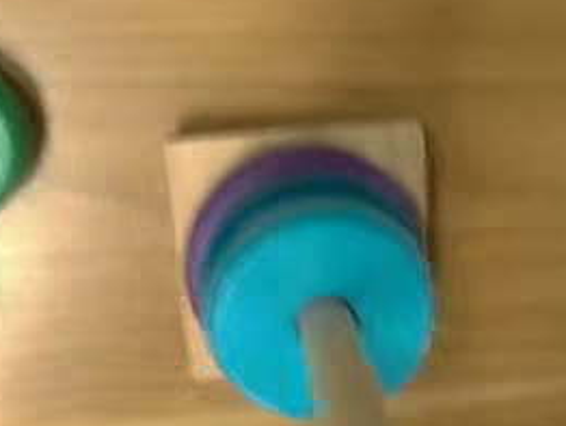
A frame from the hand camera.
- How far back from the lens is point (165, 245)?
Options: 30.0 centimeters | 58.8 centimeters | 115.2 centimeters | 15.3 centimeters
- 30.0 centimeters
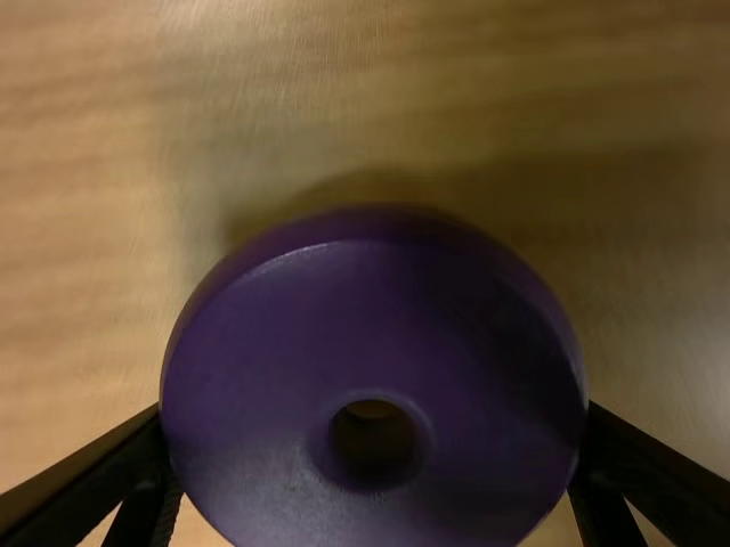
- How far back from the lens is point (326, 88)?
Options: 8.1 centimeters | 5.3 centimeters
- 8.1 centimeters
